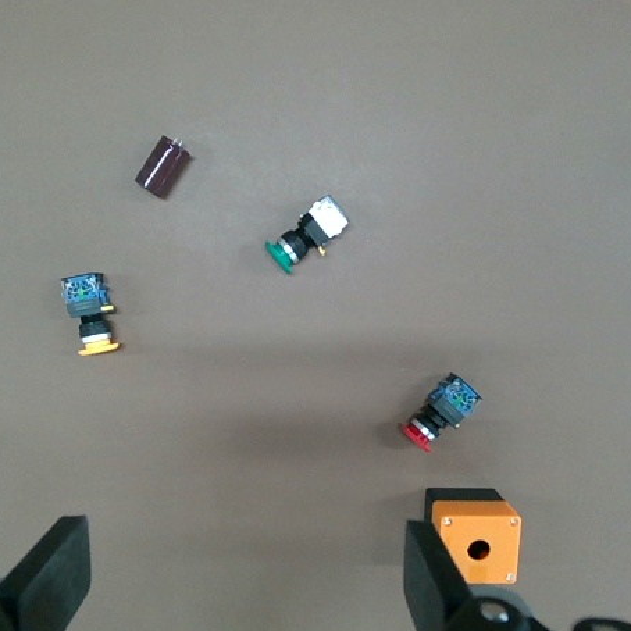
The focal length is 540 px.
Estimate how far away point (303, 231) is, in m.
0.51
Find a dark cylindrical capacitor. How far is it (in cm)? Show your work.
Position in the image: (167, 160)
Opposite edges: (149, 189), (180, 140)
Apparent span = √((180 - 149)² + (189 - 140)²) = 58 px
True span ≈ 5.4 cm
Distance from the camera = focal length · true span / apparent span = 540 · 5.4 / 58 = 50.3 cm
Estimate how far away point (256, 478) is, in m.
0.57
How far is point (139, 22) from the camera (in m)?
0.51
